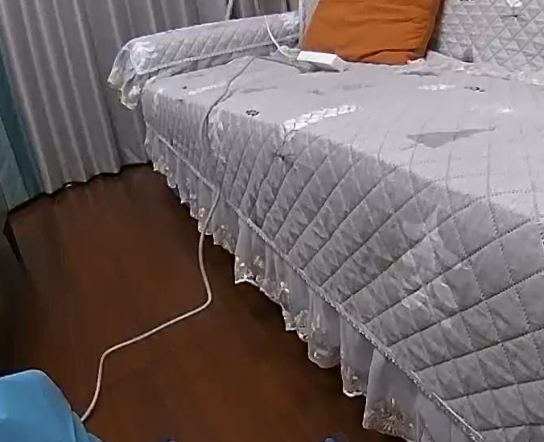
depth excess of the spot at pixel (60, 252) over the spot at pixel (43, 424) (m): 1.06
measured depth of the spot at pixel (109, 394) (m): 0.83
the spot at pixel (543, 151) camera distance (m): 0.43
the spot at pixel (448, 298) to the spot at pixel (228, 362) dist (m): 0.56
